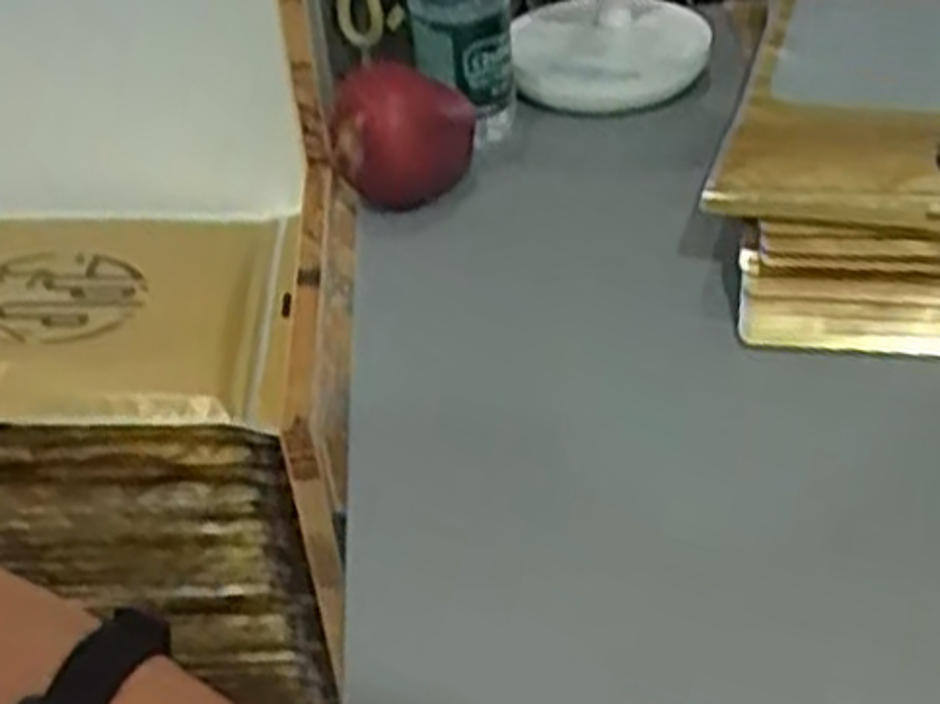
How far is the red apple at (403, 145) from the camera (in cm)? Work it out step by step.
Endpoints: (400, 62), (400, 211)
Real size ≈ 8.5 cm
Apparent size = 211 - 62 = 149 px
Focal length ≈ 1350 px
Distance from the camera = focal length * real size / apparent size = 1350 * 8.5 / 149 = 77.0 cm
